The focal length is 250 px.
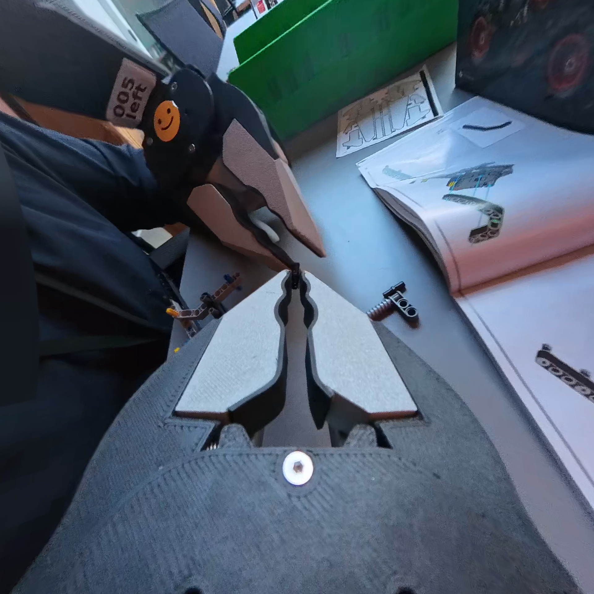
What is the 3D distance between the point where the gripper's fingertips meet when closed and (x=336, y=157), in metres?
0.214

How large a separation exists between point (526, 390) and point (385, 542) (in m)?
0.123

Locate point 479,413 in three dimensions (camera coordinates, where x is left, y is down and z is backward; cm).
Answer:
(-9.1, 5.8, -12.4)

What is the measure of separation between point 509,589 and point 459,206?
0.535 ft

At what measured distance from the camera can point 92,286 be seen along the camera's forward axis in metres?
0.260

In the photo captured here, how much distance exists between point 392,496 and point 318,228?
0.743 ft

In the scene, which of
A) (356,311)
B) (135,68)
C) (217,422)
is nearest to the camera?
(217,422)

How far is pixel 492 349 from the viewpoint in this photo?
0.432ft

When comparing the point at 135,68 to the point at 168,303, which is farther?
the point at 168,303

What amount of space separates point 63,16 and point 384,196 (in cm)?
21.1

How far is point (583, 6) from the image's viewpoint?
0.464 ft

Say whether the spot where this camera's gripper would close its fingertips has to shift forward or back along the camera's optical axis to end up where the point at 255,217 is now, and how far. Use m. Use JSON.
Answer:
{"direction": "forward", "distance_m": 0.155}

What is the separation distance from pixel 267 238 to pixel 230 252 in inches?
5.33

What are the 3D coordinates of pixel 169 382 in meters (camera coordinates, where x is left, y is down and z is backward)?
(0.037, 0.025, -0.071)

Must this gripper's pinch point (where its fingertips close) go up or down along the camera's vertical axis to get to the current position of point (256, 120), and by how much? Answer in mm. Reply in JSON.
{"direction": "up", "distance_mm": 93}

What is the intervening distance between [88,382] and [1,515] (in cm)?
9.5

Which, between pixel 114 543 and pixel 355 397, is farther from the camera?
pixel 355 397

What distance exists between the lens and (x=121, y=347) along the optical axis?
0.894ft

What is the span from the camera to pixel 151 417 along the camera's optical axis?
6.2 centimetres

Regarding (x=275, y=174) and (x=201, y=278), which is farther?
(x=201, y=278)

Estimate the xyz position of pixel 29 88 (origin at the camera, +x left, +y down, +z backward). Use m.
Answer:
(0.123, -0.096, -0.115)

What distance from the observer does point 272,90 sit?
1.029 ft

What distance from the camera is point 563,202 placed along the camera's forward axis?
13.0 cm

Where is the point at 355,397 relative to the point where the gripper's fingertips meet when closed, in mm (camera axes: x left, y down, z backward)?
(-16, 41, 85)

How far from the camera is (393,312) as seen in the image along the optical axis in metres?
0.170

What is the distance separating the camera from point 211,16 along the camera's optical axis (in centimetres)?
315.8

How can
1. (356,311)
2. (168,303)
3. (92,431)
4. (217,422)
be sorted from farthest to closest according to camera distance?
(168,303) → (92,431) → (356,311) → (217,422)
